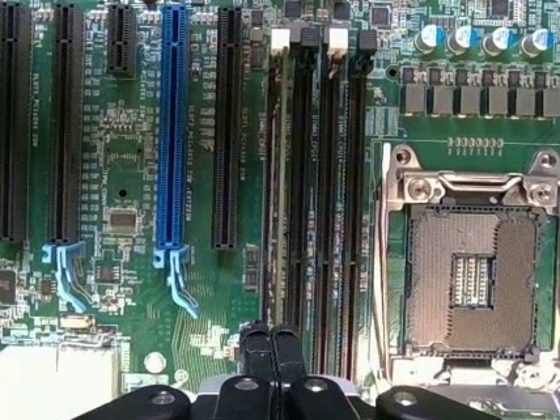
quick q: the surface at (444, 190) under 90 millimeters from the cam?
No
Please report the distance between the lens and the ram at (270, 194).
The camera is 197 millimeters from the ram at (270, 194).
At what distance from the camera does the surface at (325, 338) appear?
About 200 millimeters.
